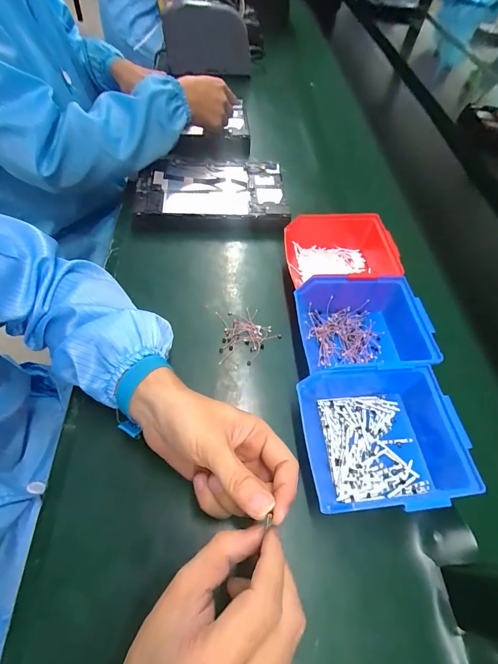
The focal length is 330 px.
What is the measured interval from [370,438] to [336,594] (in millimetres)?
142

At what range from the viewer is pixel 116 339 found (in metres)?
0.299

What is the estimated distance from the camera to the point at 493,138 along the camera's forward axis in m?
0.761

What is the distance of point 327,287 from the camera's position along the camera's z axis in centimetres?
40.0

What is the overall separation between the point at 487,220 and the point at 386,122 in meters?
0.728

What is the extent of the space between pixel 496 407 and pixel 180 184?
2.119 feet

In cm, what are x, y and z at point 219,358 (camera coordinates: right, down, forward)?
(-3.6, 3.2, 39.4)

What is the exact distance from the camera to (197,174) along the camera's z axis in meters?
0.550

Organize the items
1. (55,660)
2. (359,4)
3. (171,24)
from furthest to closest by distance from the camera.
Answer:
(359,4) > (171,24) > (55,660)

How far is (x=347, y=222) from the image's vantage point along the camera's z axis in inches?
18.20

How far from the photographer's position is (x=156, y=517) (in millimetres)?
313

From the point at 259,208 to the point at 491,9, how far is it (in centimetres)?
199.7

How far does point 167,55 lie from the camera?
0.866 m

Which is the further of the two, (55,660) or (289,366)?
(289,366)

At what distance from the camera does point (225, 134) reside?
62.6 centimetres

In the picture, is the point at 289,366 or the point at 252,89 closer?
the point at 289,366

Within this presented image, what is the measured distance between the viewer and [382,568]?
0.293 m

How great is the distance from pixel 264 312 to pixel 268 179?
283 millimetres

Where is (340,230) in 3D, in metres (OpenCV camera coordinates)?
(0.134, -0.148, 0.476)

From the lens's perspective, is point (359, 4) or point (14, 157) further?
point (359, 4)

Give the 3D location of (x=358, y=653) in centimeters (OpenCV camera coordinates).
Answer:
(8.8, 25.8, 26.2)

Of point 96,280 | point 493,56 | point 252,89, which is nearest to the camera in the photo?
point 96,280

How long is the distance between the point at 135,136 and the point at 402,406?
528mm
